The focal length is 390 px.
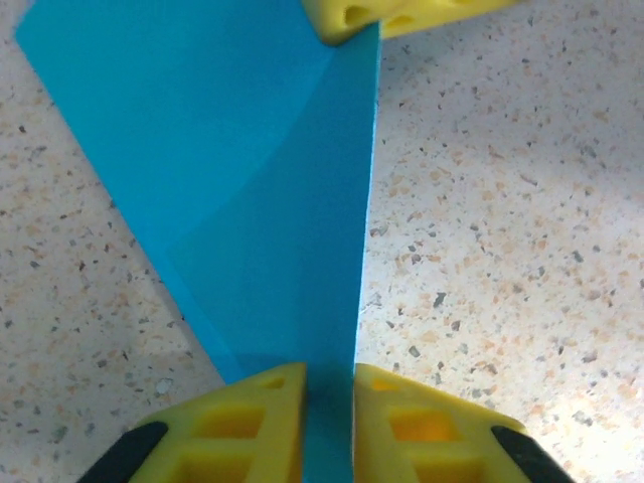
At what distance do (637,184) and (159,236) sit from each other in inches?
6.42

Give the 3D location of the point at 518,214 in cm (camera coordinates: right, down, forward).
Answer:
(6.6, -0.9, 13.1)

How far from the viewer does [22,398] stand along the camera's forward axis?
11.1 centimetres

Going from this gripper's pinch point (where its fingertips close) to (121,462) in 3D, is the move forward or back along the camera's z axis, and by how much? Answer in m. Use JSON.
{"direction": "back", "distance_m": 0.038}

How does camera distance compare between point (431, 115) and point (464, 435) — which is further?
point (431, 115)

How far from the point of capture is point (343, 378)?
94mm

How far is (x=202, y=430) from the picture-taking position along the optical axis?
0.067 metres

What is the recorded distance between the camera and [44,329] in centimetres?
11.8

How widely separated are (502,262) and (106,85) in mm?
143

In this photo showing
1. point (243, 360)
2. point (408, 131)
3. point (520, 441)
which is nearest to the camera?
point (520, 441)

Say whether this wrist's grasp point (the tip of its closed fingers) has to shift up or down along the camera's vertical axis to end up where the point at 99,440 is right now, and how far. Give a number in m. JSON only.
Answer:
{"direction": "down", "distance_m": 0.021}

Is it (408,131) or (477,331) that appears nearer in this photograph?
(477,331)

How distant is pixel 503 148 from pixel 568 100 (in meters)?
0.035

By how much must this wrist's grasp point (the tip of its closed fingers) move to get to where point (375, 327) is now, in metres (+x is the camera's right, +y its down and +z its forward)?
(0.015, -0.008, 0.026)

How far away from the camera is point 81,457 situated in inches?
4.20

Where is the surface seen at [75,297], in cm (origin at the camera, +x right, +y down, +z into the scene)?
(-7.7, 1.8, 12.1)

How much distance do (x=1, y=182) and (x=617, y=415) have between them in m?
0.208

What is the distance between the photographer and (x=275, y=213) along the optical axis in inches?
4.29

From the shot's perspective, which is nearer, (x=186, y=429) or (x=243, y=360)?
(x=186, y=429)

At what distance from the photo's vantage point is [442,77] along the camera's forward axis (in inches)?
5.89

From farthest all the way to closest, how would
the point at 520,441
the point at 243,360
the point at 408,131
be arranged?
the point at 408,131 > the point at 243,360 > the point at 520,441

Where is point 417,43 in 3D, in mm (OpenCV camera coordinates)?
(38, -78, 155)

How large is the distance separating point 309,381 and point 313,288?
24mm

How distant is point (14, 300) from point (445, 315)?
13.4 centimetres

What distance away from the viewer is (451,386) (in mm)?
113

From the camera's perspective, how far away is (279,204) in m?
0.108

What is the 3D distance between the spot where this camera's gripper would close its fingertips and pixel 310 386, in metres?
0.009
